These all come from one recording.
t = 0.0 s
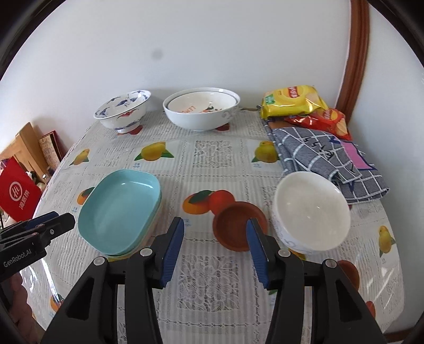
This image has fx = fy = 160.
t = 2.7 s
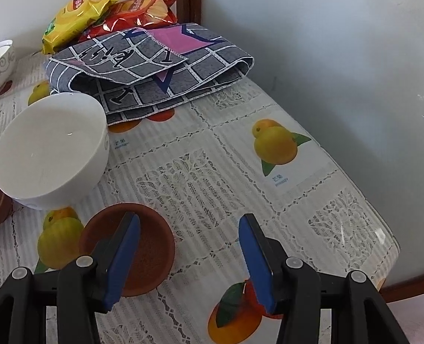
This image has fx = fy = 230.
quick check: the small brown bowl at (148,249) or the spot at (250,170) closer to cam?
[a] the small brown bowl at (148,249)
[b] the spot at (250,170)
a
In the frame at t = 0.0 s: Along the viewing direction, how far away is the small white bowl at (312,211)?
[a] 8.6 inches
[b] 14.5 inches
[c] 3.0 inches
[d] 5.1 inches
a
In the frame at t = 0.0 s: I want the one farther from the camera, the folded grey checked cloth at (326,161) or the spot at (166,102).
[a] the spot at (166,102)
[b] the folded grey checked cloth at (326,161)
a
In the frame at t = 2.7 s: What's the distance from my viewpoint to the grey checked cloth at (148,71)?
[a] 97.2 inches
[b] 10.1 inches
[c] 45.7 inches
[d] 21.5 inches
b
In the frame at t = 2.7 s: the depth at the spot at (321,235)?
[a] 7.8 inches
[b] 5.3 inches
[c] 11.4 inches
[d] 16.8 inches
a
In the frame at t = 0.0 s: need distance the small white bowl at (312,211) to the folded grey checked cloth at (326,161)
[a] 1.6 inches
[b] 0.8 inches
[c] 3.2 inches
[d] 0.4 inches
c
